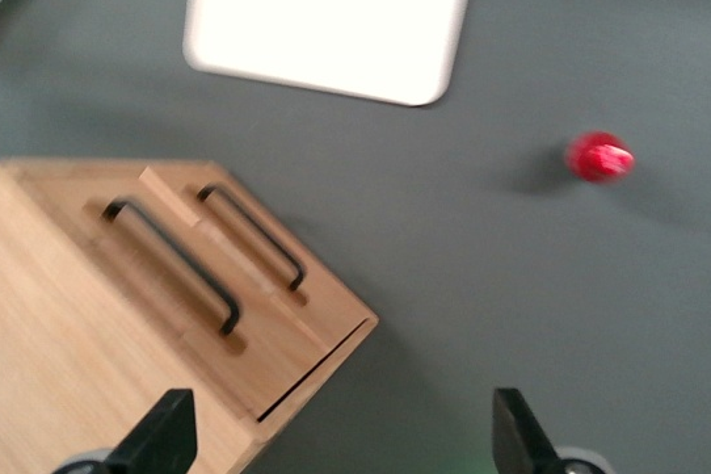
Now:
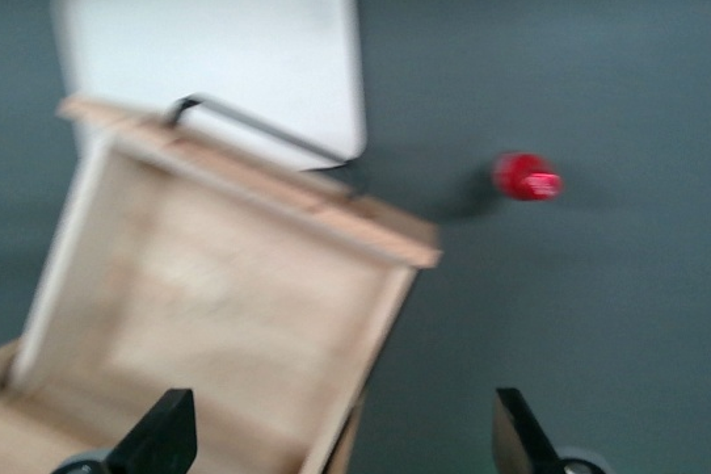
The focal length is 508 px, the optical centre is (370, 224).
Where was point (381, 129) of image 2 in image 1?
[466, 80]
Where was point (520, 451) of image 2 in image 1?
on the gripper
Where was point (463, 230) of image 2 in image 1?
[517, 206]
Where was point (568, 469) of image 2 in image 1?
on the gripper
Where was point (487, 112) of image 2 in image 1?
[579, 92]
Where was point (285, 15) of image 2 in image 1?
out of view
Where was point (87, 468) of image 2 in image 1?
on the gripper
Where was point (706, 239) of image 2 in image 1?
out of view
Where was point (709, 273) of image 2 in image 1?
out of view
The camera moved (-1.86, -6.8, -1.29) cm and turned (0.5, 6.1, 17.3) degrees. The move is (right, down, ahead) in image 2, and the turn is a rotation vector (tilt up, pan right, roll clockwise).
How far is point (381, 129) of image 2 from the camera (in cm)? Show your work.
Match in image 1: (466, 80)
Lens distortion: small
Corrected for the turn = (466, 80) rotated by (-0.5, -6.1, -17.3) degrees = (366, 72)
Disparity in y = 72 - 129 = -57 px
Pixels from centre = 72 - 224 = -152 px
Depth = (focal length * move down - pixels from centre * move ahead) / disparity = (508 * (-6.8) - (-152) * (-1.29)) / (-57) = (-3454.4 - 196.08) / (-57) = -3650.48 / (-57) = 64.0 cm
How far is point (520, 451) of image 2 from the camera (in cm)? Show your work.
Match in image 1: it moves with the camera, so can't triangulate
Estimated depth: about 10.9 cm
